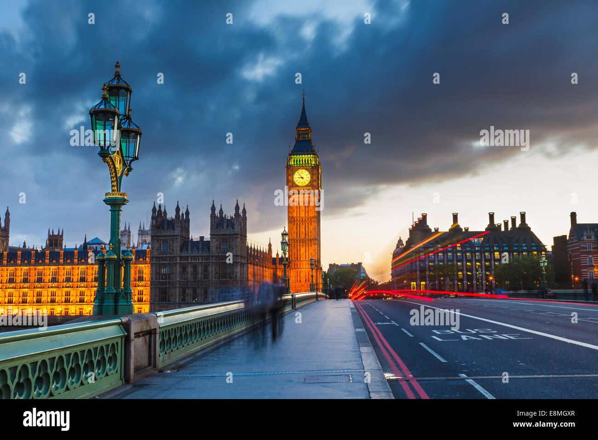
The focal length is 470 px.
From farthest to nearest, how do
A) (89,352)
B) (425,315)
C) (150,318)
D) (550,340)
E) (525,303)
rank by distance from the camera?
(525,303) → (425,315) → (550,340) → (150,318) → (89,352)

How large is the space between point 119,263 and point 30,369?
488cm

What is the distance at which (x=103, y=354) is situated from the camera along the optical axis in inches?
315

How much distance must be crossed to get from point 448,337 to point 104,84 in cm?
1329

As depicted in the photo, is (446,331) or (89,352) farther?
(446,331)

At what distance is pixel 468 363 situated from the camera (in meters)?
11.3

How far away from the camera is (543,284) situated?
55.4 metres

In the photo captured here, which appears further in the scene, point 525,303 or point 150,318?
point 525,303

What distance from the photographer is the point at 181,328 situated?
12258 millimetres

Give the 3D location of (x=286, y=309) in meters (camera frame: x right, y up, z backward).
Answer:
(-0.80, -5.89, -31.06)

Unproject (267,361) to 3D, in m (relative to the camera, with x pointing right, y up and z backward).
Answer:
(-0.77, -3.51, -11.80)

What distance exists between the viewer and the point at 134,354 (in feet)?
30.1

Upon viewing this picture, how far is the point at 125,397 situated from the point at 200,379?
1934 mm

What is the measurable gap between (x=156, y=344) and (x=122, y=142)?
5.05 metres

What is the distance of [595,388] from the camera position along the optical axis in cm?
818

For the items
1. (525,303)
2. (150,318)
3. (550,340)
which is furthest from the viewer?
(525,303)

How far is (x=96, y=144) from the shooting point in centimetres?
1087

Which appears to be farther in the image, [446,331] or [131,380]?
[446,331]

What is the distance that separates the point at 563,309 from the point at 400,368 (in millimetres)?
23185

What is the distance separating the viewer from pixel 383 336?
57.2 ft

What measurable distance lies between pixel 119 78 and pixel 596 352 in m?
13.9

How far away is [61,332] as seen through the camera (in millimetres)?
6801
